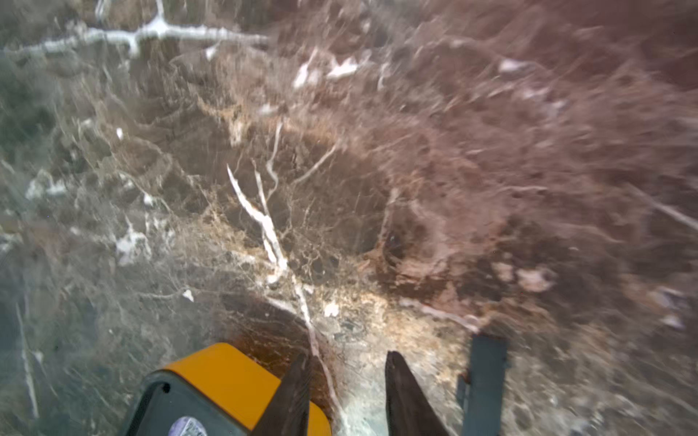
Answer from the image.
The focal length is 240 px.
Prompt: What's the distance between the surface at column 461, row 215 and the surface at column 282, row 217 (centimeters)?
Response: 10.8

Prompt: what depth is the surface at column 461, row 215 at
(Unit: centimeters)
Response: 13.6

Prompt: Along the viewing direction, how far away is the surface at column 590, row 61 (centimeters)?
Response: 13.0

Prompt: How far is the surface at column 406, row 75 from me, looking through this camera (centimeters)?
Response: 15.0

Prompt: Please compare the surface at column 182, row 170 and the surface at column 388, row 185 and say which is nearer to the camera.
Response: surface at column 388, row 185

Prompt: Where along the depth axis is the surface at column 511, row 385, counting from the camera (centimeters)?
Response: 12.4

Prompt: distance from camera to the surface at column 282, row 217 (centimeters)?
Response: 15.8

